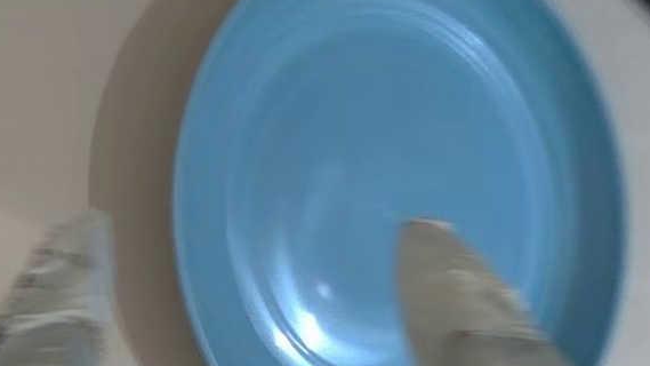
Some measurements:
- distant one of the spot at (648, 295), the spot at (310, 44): spot at (648, 295)
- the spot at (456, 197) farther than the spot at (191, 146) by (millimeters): 84
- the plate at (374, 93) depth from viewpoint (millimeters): 291
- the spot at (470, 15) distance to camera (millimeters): 312
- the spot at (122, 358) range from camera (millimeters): 226
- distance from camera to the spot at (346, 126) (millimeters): 283
